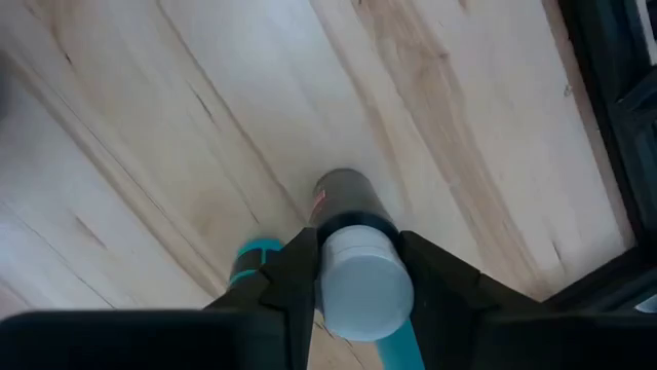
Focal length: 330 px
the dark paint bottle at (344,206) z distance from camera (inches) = 4.5
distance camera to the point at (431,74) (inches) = 6.9
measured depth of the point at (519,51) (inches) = 7.0
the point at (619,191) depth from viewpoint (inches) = 8.3
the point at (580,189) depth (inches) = 8.1
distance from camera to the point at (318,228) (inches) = 4.2
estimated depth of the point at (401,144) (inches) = 7.2
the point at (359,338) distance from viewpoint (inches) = 3.5
